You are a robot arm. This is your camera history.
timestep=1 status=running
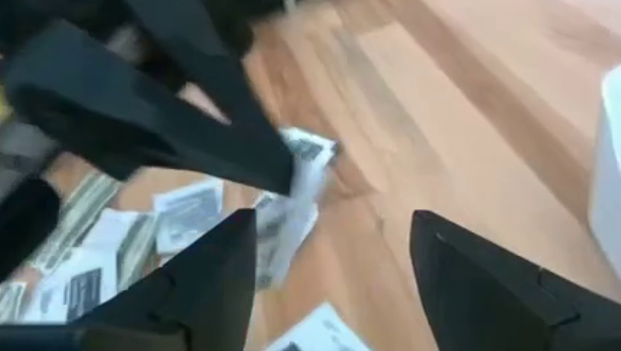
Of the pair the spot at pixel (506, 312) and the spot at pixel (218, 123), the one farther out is the spot at pixel (218, 123).
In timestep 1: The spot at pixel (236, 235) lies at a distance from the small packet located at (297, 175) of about four centimetres.
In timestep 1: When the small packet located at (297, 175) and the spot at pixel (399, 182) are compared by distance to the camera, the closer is the small packet located at (297, 175).
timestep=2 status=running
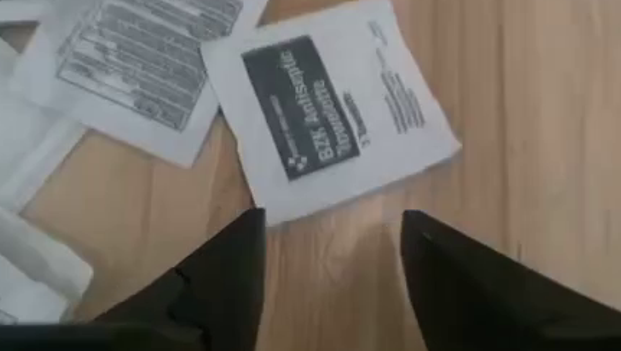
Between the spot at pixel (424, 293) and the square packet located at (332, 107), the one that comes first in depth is the spot at pixel (424, 293).
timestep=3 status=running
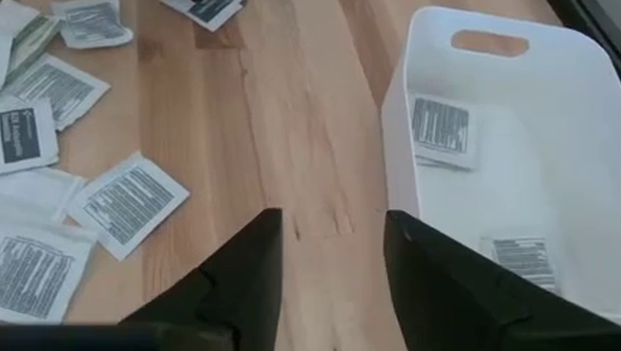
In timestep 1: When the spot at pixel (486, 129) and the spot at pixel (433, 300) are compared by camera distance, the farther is the spot at pixel (486, 129).
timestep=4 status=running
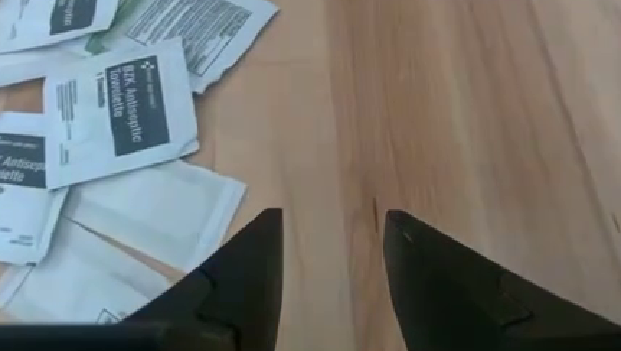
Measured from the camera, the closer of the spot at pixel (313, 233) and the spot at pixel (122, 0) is the spot at pixel (313, 233).
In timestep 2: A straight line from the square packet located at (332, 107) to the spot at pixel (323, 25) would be two centimetres long.
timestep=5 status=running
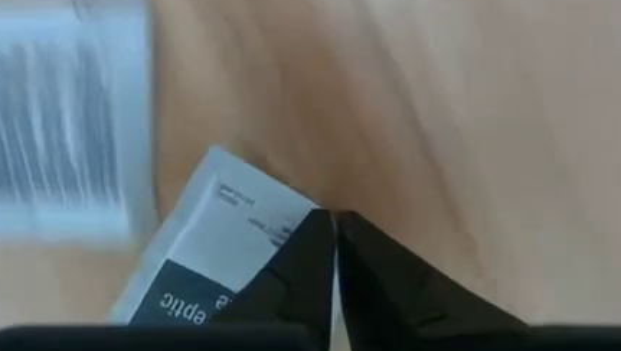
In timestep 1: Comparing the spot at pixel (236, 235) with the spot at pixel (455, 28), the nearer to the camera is the spot at pixel (236, 235).
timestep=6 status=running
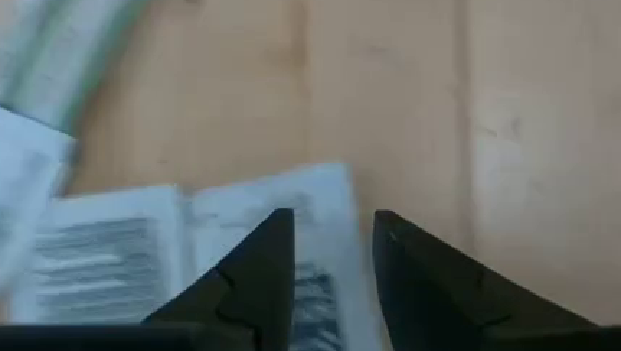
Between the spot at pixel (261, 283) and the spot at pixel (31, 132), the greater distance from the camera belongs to the spot at pixel (31, 132).
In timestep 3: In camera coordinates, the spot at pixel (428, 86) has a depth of thirty-five centimetres.
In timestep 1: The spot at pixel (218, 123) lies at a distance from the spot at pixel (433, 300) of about seven centimetres.
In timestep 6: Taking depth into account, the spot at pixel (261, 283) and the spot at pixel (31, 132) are nine centimetres apart.
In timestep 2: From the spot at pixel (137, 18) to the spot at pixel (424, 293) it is ten centimetres.
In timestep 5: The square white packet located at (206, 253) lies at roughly eleven centimetres from the camera.
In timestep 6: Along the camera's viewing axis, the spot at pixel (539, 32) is twelve centimetres out.
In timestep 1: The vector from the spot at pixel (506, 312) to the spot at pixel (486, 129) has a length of twenty-five centimetres.
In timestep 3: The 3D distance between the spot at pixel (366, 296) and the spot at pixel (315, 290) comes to three centimetres.
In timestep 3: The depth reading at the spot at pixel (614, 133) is thirty centimetres.
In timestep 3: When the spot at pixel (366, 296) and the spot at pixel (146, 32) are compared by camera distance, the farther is the spot at pixel (146, 32).
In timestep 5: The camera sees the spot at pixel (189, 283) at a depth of eleven centimetres.
